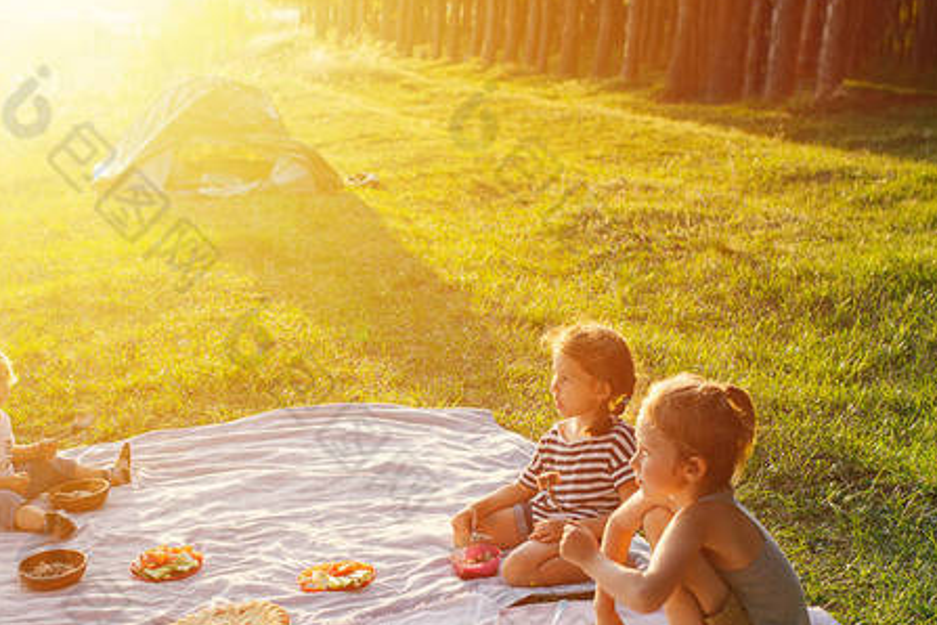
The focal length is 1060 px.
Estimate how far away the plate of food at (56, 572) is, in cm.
534.0
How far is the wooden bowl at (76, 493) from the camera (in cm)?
618.4
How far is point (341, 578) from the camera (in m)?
5.160
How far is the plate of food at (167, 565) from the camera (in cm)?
538.3
